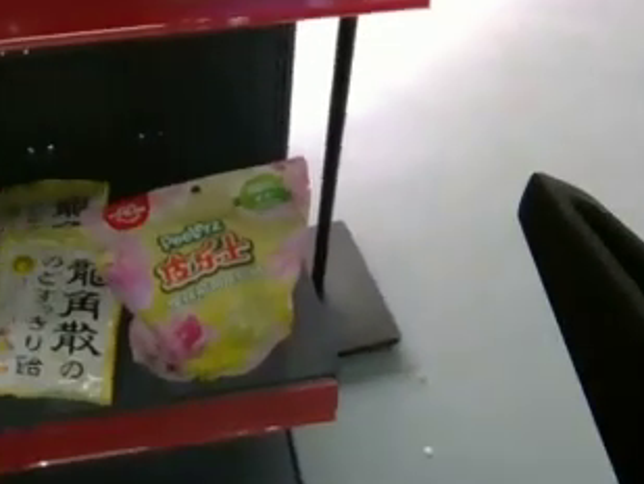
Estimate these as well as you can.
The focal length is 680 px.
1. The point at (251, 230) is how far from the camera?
Around 53.5 cm
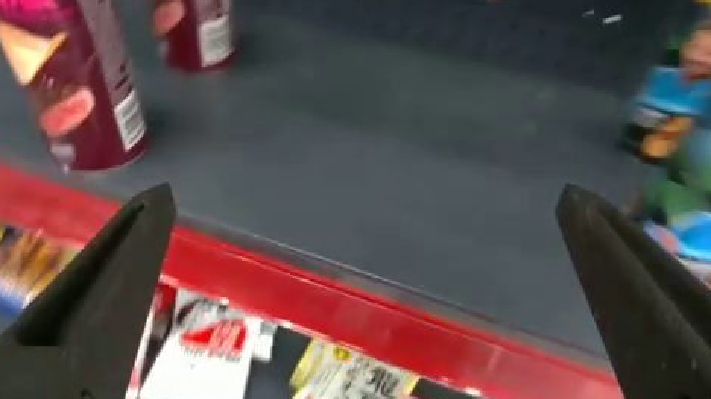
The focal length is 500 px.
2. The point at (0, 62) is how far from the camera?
Around 41.4 cm
